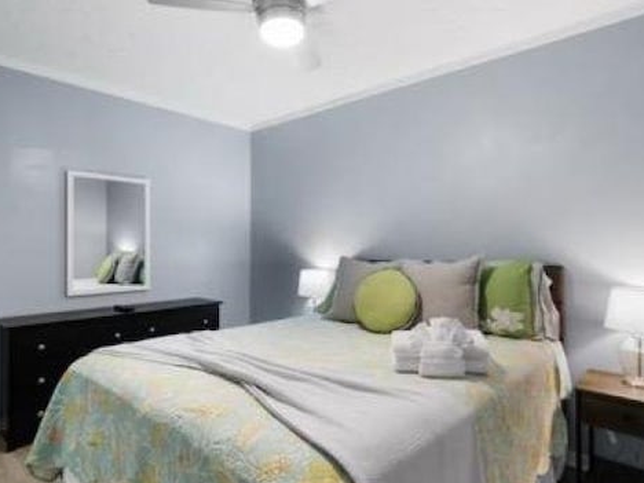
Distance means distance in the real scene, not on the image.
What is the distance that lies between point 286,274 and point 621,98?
2.82m

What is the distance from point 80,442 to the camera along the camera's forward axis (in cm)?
128

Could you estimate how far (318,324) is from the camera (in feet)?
8.92

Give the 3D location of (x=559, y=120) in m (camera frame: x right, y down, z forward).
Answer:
(1.03, -0.52, 1.90)

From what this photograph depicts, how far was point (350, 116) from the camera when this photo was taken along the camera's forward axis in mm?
3425

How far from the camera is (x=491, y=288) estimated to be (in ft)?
7.75

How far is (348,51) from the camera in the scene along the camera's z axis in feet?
8.22

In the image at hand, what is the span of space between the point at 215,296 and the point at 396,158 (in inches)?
83.0

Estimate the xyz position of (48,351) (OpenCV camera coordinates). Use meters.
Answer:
(-1.66, 0.67, 2.59)

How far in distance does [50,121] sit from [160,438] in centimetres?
269

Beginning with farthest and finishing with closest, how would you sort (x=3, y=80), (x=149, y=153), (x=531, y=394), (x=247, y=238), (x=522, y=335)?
(x=247, y=238), (x=149, y=153), (x=3, y=80), (x=522, y=335), (x=531, y=394)

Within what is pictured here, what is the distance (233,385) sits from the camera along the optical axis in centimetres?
136

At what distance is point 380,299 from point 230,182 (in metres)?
2.26

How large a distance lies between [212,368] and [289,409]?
0.46m

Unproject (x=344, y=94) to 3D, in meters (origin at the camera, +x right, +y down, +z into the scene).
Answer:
(0.17, -1.12, 3.29)

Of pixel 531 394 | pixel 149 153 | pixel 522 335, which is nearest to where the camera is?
pixel 531 394

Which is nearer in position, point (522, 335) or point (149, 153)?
point (522, 335)

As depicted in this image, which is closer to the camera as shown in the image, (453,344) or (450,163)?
(453,344)

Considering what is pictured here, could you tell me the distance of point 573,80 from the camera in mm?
1836

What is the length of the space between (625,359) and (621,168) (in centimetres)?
90

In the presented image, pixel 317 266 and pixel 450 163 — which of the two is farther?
pixel 317 266

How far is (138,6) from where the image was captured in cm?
200

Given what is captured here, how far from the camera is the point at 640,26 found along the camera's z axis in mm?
1921
